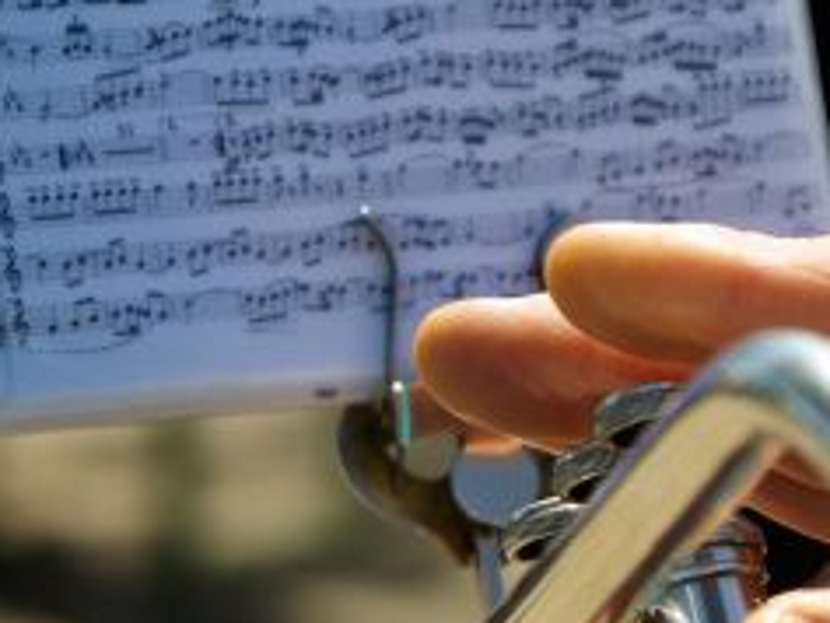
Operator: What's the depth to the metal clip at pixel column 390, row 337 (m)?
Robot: Estimated at 1.015 m.
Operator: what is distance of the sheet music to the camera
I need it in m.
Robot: About 1.015 m from the camera.
